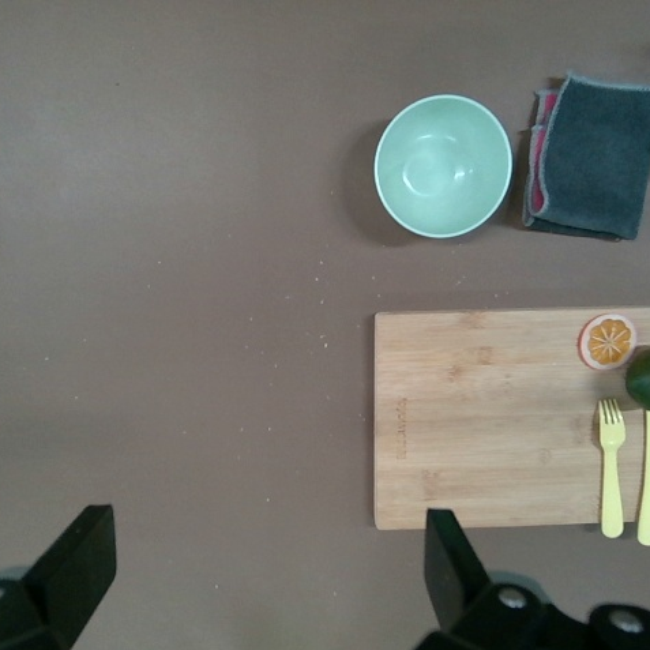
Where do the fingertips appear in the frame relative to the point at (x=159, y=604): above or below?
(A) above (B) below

(A) above

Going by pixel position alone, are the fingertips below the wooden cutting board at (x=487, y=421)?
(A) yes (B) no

(A) yes

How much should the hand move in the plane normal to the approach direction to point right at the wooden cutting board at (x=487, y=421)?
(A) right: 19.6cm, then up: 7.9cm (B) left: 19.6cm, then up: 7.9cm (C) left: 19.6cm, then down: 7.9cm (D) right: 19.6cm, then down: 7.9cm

(D) right: 19.6cm, then down: 7.9cm

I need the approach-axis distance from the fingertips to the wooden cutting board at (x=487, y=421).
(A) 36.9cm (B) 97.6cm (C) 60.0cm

(A) 36.9cm

